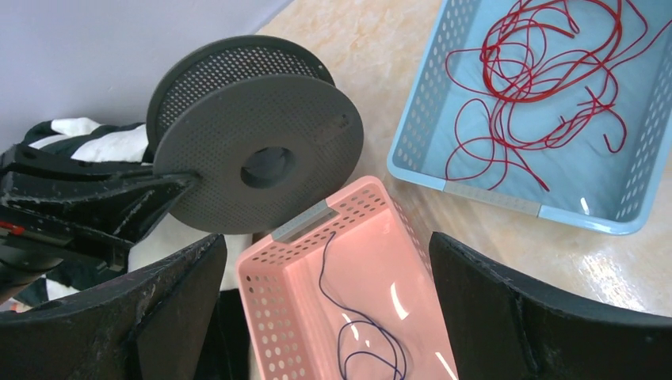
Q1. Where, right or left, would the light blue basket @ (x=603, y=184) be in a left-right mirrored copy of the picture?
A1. left

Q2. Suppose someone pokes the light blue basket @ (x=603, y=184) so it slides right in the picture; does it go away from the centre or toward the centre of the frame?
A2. away from the centre

